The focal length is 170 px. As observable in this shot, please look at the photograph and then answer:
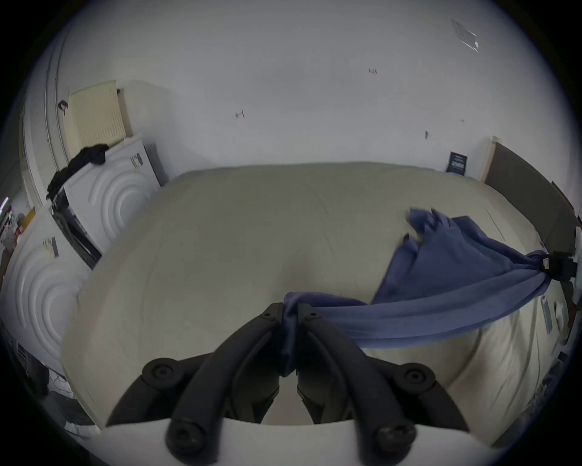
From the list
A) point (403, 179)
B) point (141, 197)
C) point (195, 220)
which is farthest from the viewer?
point (141, 197)

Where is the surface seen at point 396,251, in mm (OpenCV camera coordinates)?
(223, 38, 319)

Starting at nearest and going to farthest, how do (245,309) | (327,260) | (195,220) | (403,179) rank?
(245,309) → (327,260) → (195,220) → (403,179)

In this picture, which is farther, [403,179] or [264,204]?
[403,179]

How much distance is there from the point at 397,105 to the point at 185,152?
46.34 inches

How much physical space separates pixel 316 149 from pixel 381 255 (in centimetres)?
65.6

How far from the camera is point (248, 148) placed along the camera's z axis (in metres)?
0.81

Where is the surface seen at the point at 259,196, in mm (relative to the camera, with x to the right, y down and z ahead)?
(-101, -118, 534)

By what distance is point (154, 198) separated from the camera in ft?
2.12

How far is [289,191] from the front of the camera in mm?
547

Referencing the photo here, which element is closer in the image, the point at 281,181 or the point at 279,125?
the point at 281,181

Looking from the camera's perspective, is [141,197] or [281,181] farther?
[141,197]

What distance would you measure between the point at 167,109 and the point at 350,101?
3.192ft

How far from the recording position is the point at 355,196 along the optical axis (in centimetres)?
49.3

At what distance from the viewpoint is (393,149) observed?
72.3 centimetres

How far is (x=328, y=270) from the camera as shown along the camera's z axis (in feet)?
1.02

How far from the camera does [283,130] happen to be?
732mm

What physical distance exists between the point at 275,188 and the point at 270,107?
44.7cm

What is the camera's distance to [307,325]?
8.1 centimetres

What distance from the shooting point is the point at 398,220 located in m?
0.40

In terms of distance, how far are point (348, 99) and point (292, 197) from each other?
572mm

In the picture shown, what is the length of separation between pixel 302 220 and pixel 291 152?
0.54 meters

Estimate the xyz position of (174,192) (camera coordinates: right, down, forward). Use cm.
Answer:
(-52.4, -18.4, 64.5)
